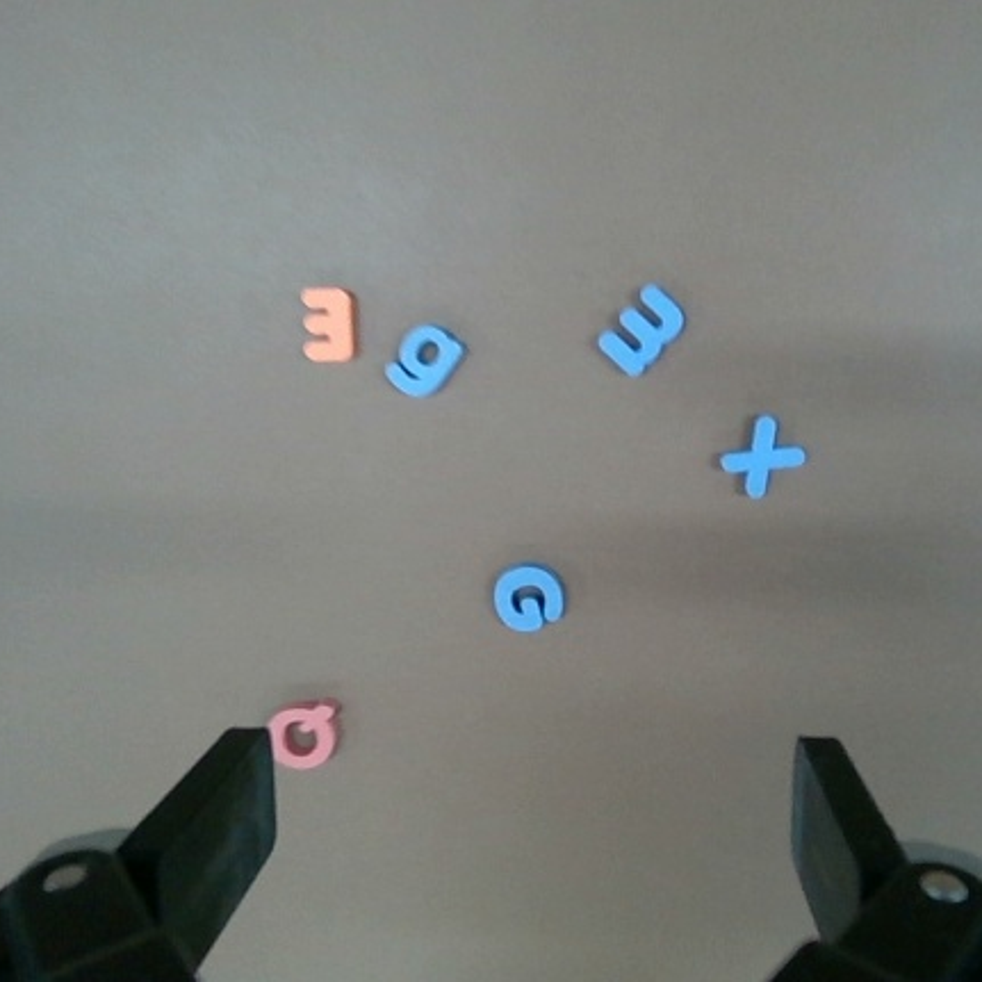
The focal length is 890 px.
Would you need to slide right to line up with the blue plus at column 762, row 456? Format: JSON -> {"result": true}
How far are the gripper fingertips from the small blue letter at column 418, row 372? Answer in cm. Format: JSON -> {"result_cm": 26.0}
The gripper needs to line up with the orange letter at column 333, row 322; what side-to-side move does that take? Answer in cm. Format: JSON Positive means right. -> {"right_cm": -10.5}
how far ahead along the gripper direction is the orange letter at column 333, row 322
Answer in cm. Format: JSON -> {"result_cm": 23.9}
